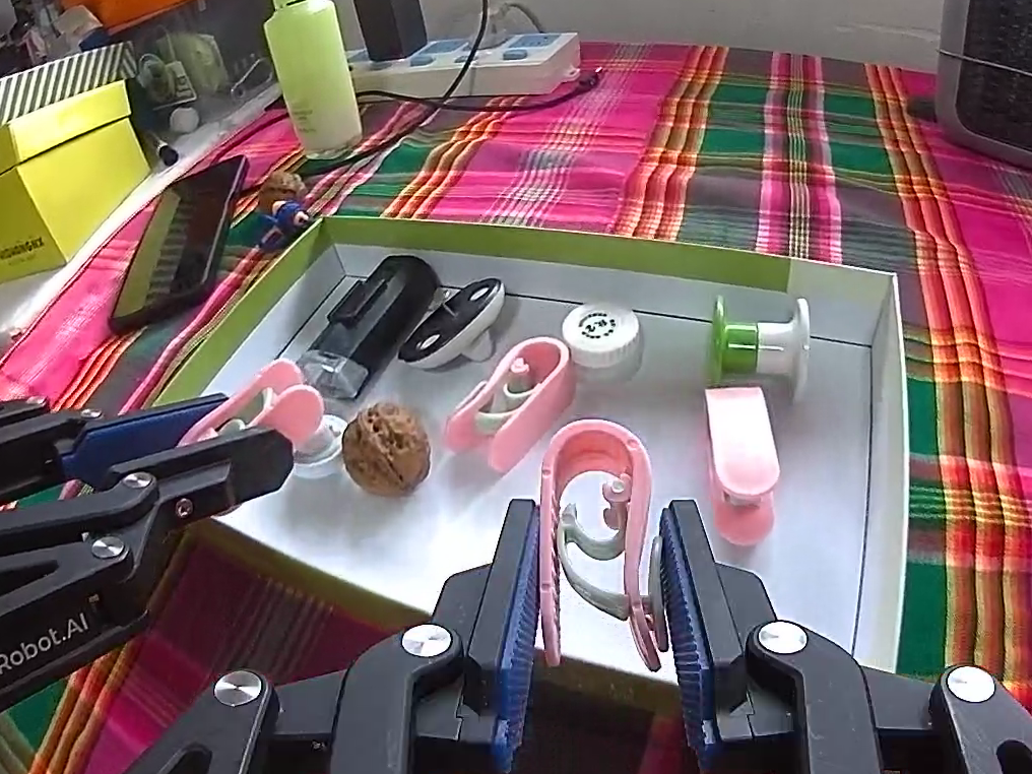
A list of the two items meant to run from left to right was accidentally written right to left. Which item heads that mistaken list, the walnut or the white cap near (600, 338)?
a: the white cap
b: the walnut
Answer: a: the white cap
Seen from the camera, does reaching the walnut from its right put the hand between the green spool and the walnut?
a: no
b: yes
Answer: b: yes
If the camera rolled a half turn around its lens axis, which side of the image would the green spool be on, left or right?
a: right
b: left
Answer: b: left
